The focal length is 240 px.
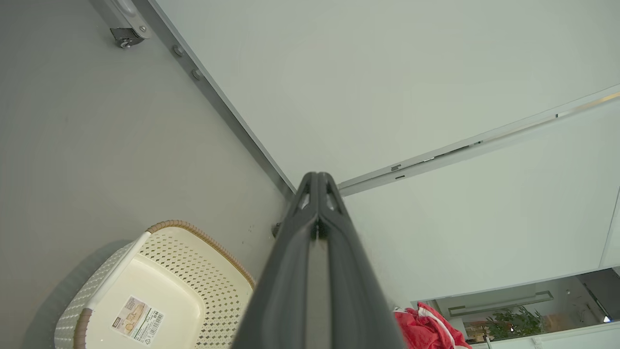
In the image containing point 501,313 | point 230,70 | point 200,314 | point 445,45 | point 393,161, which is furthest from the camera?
point 501,313

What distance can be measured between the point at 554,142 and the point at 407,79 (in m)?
0.560

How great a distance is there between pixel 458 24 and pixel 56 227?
951 mm

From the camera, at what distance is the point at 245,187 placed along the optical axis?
828mm

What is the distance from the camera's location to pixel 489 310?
4.444 meters

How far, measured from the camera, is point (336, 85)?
71.6 centimetres

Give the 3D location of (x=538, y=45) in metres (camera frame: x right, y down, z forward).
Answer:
(0.600, -0.317, 0.594)

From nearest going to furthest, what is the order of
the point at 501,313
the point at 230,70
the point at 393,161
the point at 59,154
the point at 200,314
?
the point at 59,154 < the point at 200,314 < the point at 230,70 < the point at 393,161 < the point at 501,313

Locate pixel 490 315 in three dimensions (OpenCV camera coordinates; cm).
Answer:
(348.5, 291.9, 442.5)

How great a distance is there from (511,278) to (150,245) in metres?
1.624

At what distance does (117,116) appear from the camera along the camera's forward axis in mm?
522

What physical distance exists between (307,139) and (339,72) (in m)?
0.249

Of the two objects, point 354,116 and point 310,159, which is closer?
point 354,116

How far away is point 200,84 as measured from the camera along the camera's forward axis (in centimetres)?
80.3

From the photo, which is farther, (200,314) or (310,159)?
(310,159)

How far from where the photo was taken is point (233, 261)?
48.2 centimetres

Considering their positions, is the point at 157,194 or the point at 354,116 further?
the point at 354,116

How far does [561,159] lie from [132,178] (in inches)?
50.70

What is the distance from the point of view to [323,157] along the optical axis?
877mm

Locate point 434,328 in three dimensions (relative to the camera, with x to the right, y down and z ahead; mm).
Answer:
(289, 383, 541)

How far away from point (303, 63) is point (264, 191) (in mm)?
482

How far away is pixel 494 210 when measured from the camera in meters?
0.945

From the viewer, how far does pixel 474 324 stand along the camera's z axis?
448.6cm
